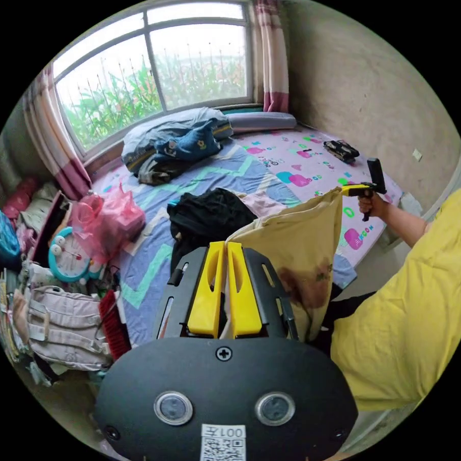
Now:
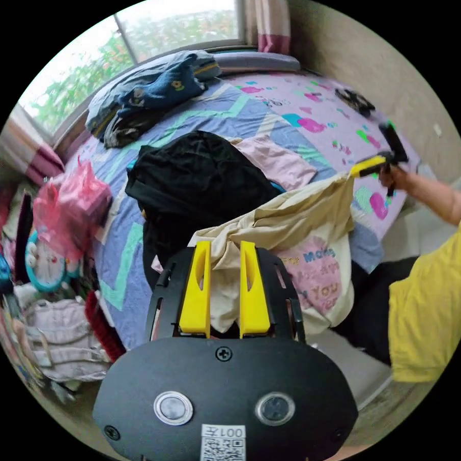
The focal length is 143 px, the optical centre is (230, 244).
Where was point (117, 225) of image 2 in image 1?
[148, 243]
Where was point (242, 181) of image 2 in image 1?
[245, 221]
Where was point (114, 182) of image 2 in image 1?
[148, 211]
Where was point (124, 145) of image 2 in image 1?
[157, 185]
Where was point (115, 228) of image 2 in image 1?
[146, 245]
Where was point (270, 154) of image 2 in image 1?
[265, 205]
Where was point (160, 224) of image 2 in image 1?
[193, 241]
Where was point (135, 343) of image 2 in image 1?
[143, 339]
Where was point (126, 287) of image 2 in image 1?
[148, 289]
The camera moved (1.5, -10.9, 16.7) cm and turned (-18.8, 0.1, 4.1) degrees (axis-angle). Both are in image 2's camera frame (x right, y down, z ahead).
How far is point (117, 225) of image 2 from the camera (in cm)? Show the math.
In image 1: (148, 243)
Lens distortion: too large to triangulate
Depth by eye ≈ 43.7 cm
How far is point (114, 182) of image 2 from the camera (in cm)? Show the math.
In image 1: (148, 211)
Lens distortion: too large to triangulate
Depth by eye ≈ 47.6 cm
